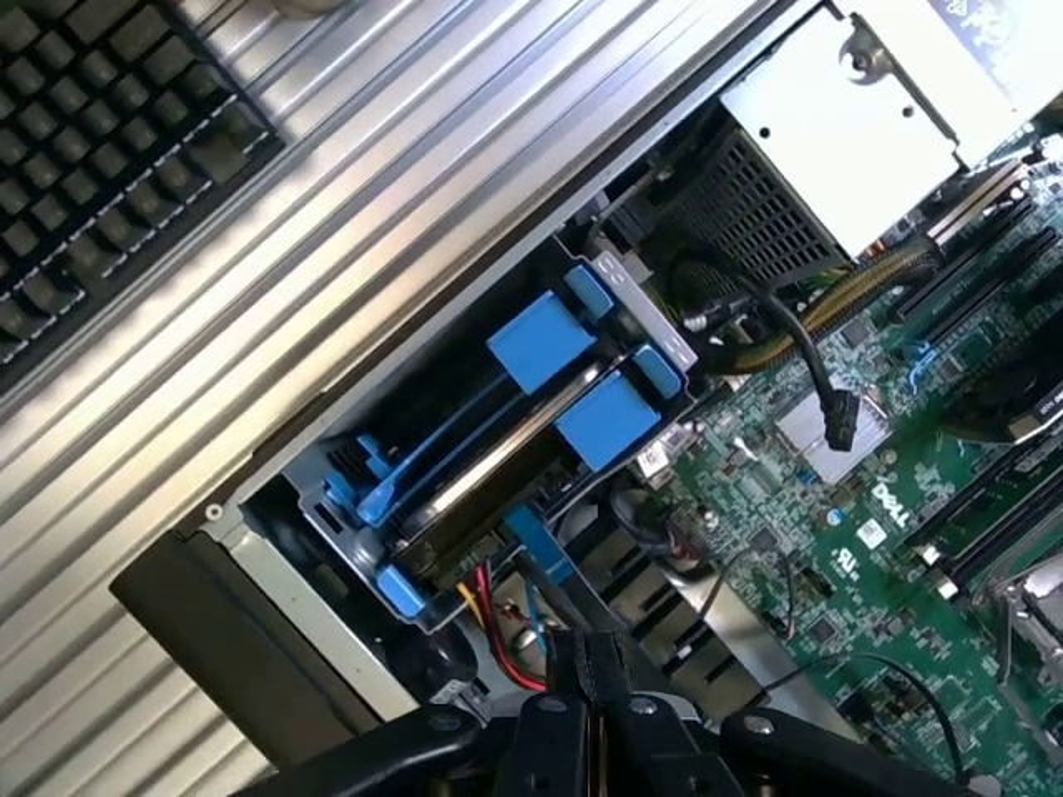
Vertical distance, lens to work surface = 36.4 cm
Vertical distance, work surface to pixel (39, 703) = 0.0 cm
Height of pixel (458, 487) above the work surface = 15.6 cm
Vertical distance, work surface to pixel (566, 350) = 16.3 cm
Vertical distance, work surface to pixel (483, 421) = 13.6 cm
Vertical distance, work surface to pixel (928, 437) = 2.8 cm
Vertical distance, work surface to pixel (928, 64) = 17.5 cm
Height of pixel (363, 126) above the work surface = 0.0 cm
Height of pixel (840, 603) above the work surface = 2.8 cm
